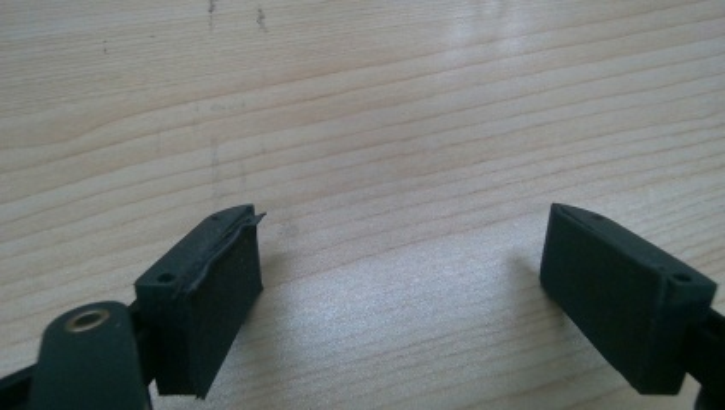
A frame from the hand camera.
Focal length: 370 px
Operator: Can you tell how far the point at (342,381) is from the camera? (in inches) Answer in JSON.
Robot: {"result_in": 3.7}
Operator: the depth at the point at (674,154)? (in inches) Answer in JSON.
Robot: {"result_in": 5.0}
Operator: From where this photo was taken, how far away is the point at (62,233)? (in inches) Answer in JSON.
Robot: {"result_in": 4.5}
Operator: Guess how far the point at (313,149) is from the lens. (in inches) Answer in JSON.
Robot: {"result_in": 5.1}
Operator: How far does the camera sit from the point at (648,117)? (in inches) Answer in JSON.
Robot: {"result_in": 5.3}
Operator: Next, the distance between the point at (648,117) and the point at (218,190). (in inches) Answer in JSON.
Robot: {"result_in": 6.1}
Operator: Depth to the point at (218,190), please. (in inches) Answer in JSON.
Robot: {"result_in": 4.8}
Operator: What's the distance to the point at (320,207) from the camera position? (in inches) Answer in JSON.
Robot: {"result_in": 4.7}
